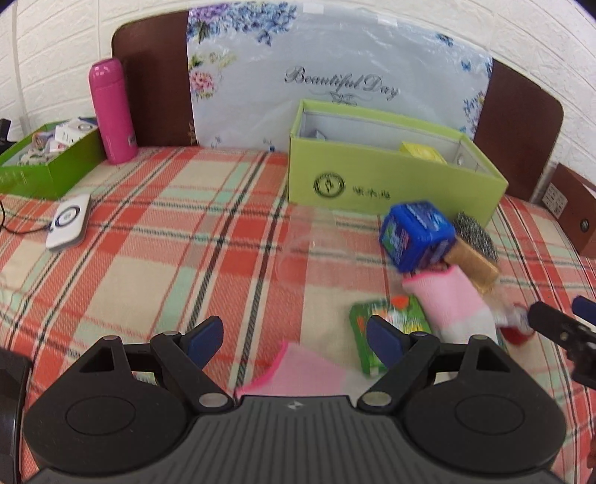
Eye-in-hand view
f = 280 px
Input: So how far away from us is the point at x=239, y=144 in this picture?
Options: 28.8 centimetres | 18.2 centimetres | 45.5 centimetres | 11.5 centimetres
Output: 45.5 centimetres
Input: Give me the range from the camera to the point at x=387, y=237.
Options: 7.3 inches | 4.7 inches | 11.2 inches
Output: 11.2 inches
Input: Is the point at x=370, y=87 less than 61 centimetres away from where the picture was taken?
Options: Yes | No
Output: Yes
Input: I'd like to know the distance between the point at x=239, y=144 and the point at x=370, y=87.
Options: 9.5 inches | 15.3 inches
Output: 9.5 inches
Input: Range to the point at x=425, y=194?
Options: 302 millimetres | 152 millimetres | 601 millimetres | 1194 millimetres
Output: 302 millimetres
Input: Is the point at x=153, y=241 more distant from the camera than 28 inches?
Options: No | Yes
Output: No
